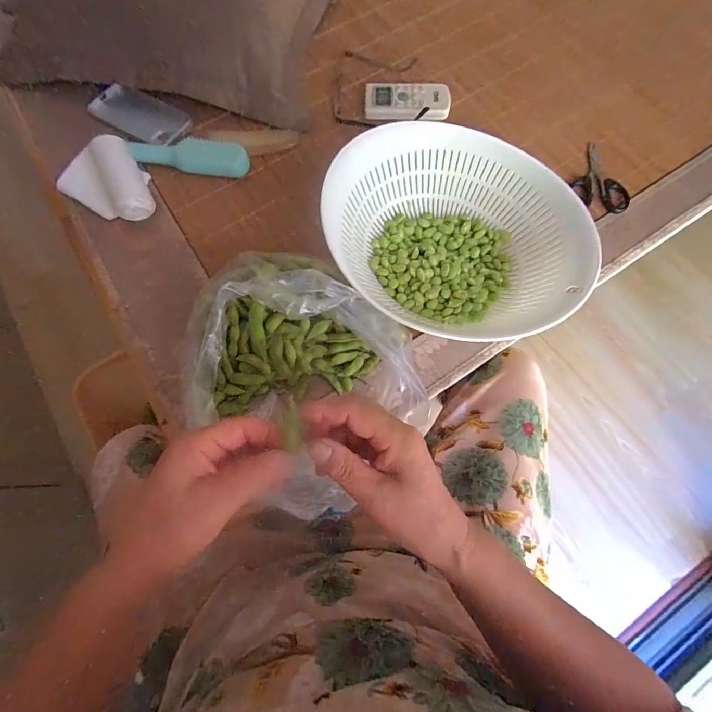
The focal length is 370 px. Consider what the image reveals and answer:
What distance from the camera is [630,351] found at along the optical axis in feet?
3.105

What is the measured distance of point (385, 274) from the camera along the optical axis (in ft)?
1.435

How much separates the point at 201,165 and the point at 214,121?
0.284 ft

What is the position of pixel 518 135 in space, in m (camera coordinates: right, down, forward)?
(0.242, -0.328, 0.552)

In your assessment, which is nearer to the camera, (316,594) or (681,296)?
(316,594)

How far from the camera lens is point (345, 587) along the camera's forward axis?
354 mm

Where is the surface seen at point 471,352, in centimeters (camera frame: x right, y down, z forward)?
(13.6, -0.5, 43.8)

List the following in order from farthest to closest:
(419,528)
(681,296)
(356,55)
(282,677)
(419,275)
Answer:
(681,296)
(356,55)
(419,275)
(282,677)
(419,528)

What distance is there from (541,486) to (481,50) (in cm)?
68.8

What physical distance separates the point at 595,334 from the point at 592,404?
18.9cm

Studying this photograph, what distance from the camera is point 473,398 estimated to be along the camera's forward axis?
0.468 m

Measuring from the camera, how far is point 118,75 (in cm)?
58.5

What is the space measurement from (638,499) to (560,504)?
0.167 m

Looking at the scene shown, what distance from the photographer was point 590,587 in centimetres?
81.7

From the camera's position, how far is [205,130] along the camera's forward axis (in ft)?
1.781

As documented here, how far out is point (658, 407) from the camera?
2.988ft

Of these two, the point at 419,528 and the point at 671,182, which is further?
the point at 671,182

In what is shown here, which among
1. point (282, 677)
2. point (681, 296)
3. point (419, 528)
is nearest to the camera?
point (419, 528)

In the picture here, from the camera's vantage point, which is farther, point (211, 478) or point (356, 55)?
point (356, 55)

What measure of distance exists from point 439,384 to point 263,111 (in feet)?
1.548

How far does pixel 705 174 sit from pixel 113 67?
88.5 centimetres

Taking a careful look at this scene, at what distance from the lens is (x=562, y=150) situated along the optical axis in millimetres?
532

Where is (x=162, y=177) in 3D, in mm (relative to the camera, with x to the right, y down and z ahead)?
(-273, -252, 524)
